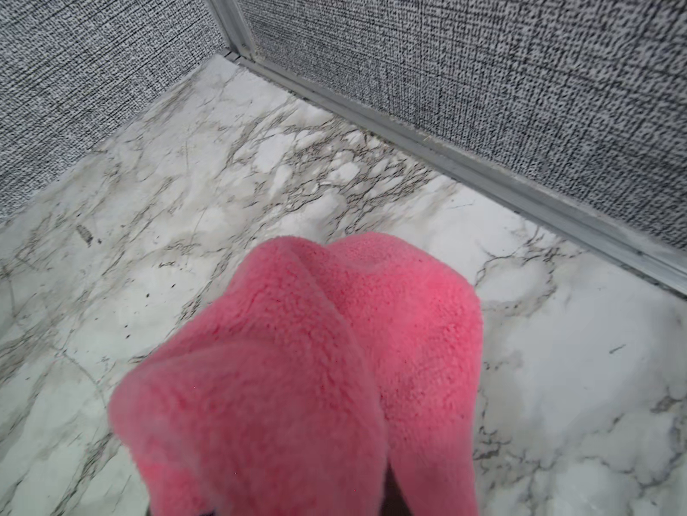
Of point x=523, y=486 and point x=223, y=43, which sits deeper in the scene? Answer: point x=223, y=43
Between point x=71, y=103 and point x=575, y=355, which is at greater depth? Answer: point x=71, y=103
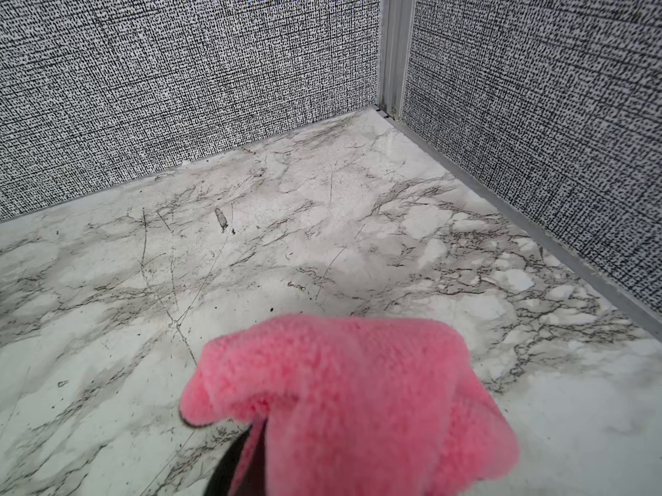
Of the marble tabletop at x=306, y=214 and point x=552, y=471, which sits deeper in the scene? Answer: the marble tabletop at x=306, y=214
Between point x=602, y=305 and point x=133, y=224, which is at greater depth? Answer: point x=133, y=224
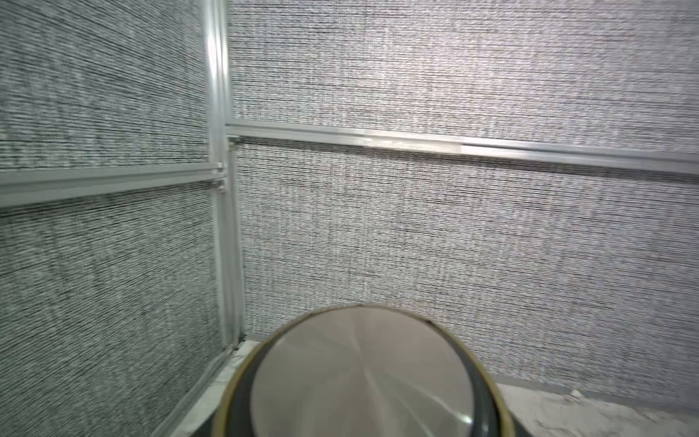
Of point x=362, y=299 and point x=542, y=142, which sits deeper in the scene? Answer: point x=362, y=299
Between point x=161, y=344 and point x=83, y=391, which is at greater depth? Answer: point x=161, y=344
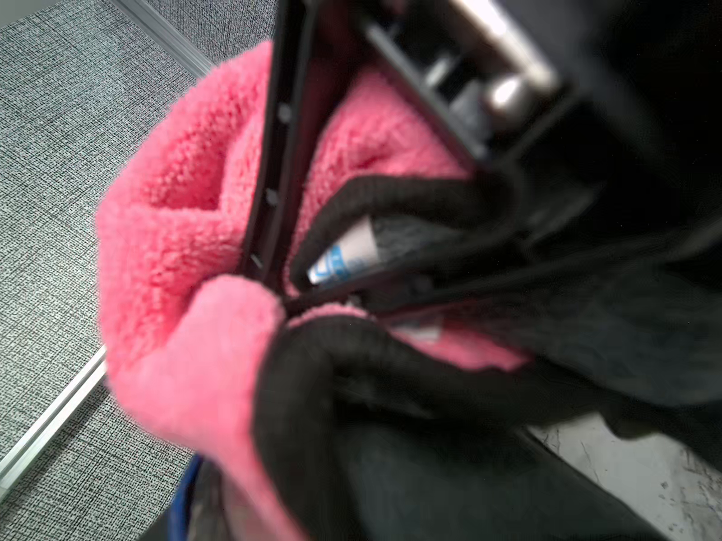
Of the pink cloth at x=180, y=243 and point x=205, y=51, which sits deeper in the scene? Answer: point x=205, y=51
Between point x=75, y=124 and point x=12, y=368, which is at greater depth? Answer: point x=75, y=124
